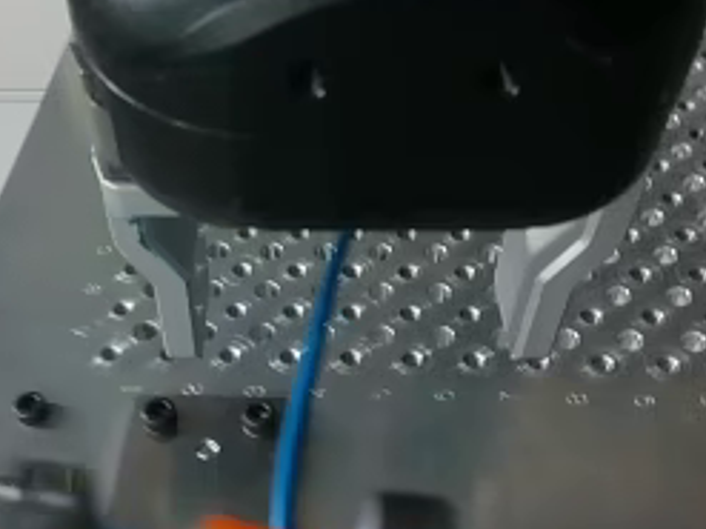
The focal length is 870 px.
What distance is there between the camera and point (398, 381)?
278 mm

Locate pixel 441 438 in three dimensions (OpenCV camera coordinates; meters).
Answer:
(0.027, 0.052, 0.263)

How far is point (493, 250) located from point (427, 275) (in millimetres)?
28

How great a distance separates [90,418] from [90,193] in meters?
0.112

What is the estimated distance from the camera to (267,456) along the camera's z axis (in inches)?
9.97

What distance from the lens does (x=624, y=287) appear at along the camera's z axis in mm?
309

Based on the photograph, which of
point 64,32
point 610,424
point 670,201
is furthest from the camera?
point 64,32

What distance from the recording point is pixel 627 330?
11.61 inches

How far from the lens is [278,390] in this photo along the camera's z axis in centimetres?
27.5

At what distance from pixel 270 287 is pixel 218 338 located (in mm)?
30

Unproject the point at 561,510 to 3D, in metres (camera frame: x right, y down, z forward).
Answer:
(0.058, 0.069, 0.247)

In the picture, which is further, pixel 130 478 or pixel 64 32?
pixel 64 32

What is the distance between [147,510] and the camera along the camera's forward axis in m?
0.239

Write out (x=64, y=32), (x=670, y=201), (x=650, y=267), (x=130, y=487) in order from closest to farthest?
(x=130, y=487)
(x=650, y=267)
(x=670, y=201)
(x=64, y=32)

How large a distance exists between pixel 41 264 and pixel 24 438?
0.078 metres

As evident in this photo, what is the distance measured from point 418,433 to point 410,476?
0.050ft

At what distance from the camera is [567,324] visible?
0.296 m

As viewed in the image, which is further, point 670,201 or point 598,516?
point 670,201

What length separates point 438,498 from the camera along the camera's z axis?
0.248 meters

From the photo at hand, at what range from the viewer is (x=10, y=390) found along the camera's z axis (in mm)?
274

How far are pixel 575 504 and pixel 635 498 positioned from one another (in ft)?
0.055

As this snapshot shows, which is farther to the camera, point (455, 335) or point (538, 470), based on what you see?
point (455, 335)

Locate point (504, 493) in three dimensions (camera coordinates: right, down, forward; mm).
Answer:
(43, 65, 250)
